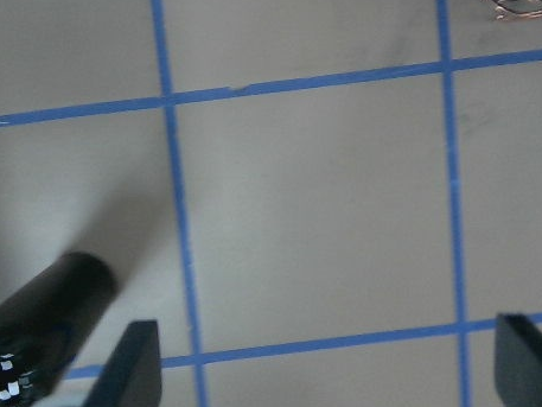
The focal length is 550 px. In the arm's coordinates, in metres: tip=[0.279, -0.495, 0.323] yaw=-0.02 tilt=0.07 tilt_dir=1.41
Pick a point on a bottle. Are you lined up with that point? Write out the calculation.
Bottle: pixel (14, 354)
Spot straight below the gripper: (294, 174)
Gap right in the picture ~ -0.176 m
Gap up in the picture ~ -0.086 m
Picture right, in the arm's axes = (cos(yaw), sin(yaw)) = (cos(-0.02), sin(-0.02)) = (1.000, -0.020)
Picture up, in the arm's axes = (-sin(yaw), cos(yaw)) = (0.020, 1.000)
Move = gap right * picture right + gap up * picture up = -0.176 * (1.000, -0.020) + (-0.086) * (0.020, 1.000) = (-0.178, -0.082) m
Target = tip + move = (0.279, -0.495) + (-0.178, -0.082) = (0.101, -0.577) m
Distance to move = sqrt((-0.178)**2 + (-0.082)**2) = 0.196 m
Lined up (within 0.02 m)? 0.196 >= 0.02, so no
